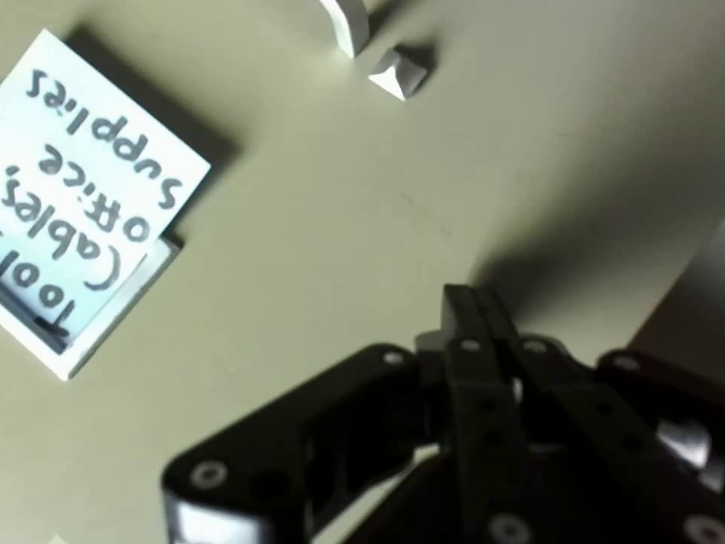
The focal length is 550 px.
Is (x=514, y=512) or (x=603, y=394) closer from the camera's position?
(x=514, y=512)

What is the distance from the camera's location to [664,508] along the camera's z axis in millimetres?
72

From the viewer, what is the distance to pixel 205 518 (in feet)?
0.26

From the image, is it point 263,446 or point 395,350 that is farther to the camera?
point 395,350

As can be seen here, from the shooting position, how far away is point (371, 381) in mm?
112

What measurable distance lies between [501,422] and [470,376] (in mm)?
21

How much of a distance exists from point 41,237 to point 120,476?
9.3 centimetres

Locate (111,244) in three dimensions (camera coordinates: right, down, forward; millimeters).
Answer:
(-94, -10, 207)

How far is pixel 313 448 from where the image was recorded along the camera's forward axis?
9.7 cm

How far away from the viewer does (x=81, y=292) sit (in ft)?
0.68

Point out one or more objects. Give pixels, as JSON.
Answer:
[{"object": "label", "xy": [53, 188]}, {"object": "handle", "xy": [350, 26]}]

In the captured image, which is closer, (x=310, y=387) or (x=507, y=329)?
(x=310, y=387)

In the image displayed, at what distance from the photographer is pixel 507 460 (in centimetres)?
8.2

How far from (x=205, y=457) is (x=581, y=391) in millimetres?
68

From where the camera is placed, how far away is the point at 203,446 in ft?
0.30

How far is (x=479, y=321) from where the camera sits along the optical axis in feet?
0.47

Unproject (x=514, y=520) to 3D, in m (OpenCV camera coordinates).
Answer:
(0.019, 0.031, 0.069)
